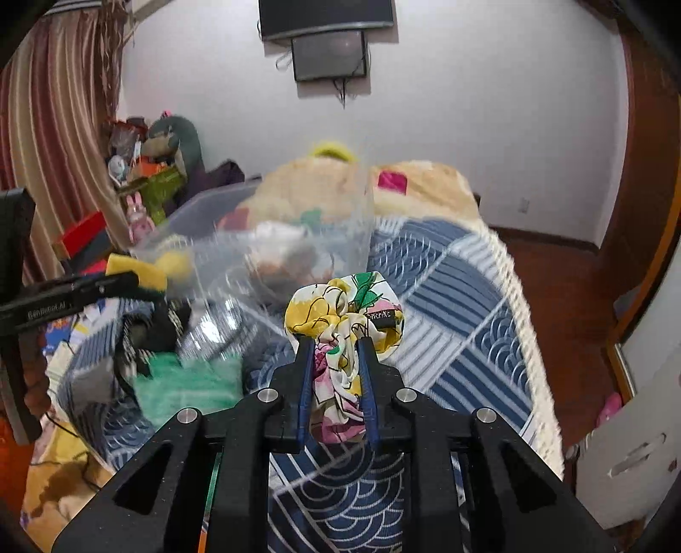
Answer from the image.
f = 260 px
<question>what depth is the surface at <213, 115> at
A. 62.8 cm
B. 290.6 cm
C. 135.1 cm
D. 29.2 cm</question>
<answer>C.</answer>
<question>Is the blue patterned bedspread located at <460, 298> more in the foreground than the green knit glove located at <187, 379>?
A. No
B. Yes</question>
<answer>A.</answer>
<question>Which of the two, the surface at <355, 151> or the surface at <542, 402>, is further from the camera?
A. the surface at <355, 151>
B. the surface at <542, 402></question>
<answer>A.</answer>
<question>how far apart the green knit glove located at <187, 379> and the surface at <213, 115>
A. 181.1 cm
B. 344.5 cm</question>
<answer>A.</answer>
<question>The surface at <204, 384> is less than 20 cm from camera, true?
A. Yes
B. No</question>
<answer>A.</answer>
